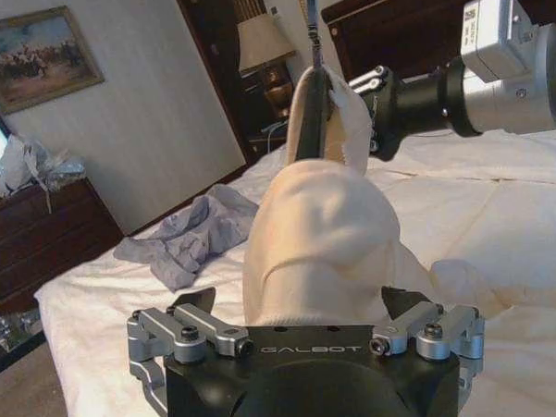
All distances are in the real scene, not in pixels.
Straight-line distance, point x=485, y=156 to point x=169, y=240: 1.0m.
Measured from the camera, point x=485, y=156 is 1.0m away.
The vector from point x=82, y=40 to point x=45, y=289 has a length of 2.5m.
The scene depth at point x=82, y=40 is 3.1m.
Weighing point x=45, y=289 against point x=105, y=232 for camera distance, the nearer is point x=45, y=289.
